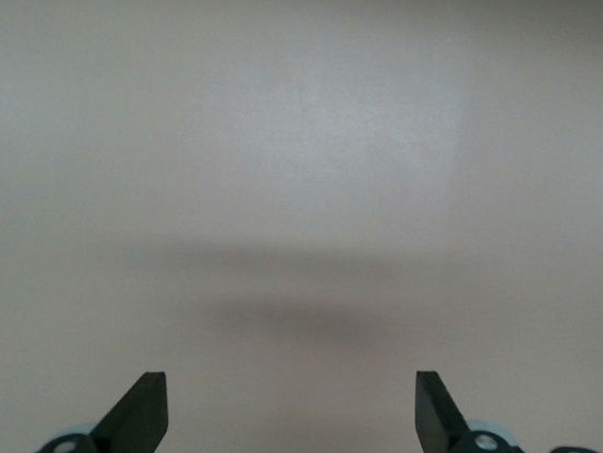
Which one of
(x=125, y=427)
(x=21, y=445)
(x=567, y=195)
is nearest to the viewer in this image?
(x=125, y=427)

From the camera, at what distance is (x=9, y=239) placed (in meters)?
0.556

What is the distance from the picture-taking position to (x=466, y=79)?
516mm

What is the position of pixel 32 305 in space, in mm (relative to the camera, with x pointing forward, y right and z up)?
(563, -351, -102)

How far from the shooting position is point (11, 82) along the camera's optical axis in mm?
537

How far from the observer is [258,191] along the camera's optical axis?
0.539 m

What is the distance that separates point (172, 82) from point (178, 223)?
177 millimetres

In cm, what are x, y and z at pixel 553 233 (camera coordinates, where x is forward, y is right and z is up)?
(52.9, 32.5, -0.9)

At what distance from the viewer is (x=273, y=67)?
0.524 metres

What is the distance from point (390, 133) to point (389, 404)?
35.4 centimetres

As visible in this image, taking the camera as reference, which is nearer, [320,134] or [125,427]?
[125,427]

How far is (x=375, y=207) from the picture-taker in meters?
0.535

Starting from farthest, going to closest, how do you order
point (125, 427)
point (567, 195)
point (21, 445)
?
point (21, 445)
point (567, 195)
point (125, 427)

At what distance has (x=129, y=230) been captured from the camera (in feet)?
1.804

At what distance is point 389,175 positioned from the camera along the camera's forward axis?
531 mm

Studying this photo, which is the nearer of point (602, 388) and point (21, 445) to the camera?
point (602, 388)

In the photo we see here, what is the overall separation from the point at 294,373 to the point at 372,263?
17.7cm

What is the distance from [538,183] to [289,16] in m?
0.377

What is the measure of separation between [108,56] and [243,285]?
333mm

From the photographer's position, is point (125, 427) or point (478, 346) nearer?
point (125, 427)

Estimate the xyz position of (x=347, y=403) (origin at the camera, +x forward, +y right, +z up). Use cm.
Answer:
(55.9, 6.1, -23.4)

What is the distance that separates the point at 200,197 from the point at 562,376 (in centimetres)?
53.0

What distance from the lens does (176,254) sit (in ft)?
1.806
